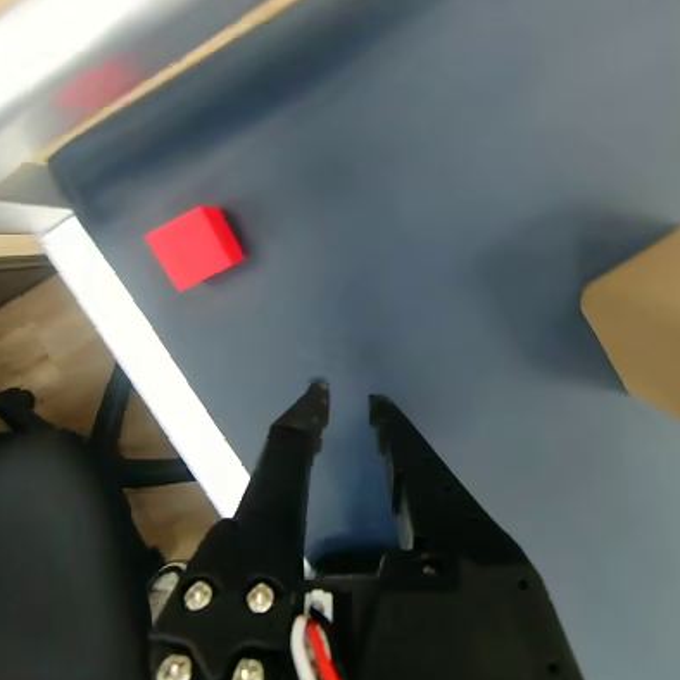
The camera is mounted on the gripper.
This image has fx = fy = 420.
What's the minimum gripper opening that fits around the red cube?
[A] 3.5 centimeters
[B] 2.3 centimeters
[A]
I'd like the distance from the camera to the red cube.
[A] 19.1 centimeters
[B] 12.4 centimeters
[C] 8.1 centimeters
[A]
